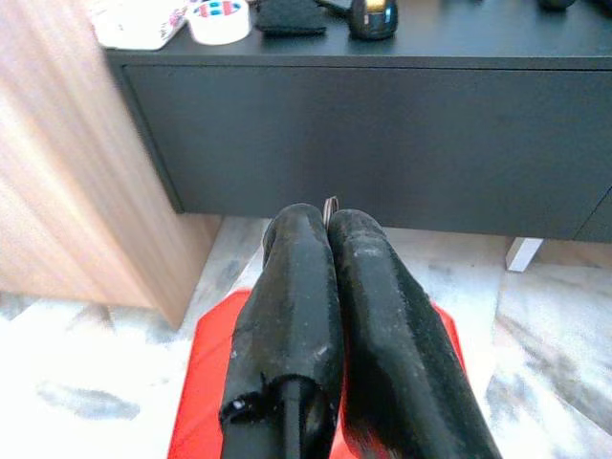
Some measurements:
Hey, which is nearer the camera, the point at x=61, y=89 or the point at x=567, y=273?
the point at x=61, y=89
I'd like the distance from the camera to the point at x=484, y=314. Use millimeters.
854 mm
Calculate the distance from the point at x=83, y=294 to the point at x=64, y=375. Use millimeters.
184 mm
Answer this for the image: the point at x=64, y=375 closer to the camera than the point at x=397, y=53?
no
From where this photo was taken, how far away is the point at x=288, y=92 in millimeters?
577 mm
I'm wondering how far the point at x=288, y=92 is from the point at x=61, y=89. Use millimeters.
308 mm
What distance is the point at x=83, y=294 from the camera at in millimeters?
819 mm
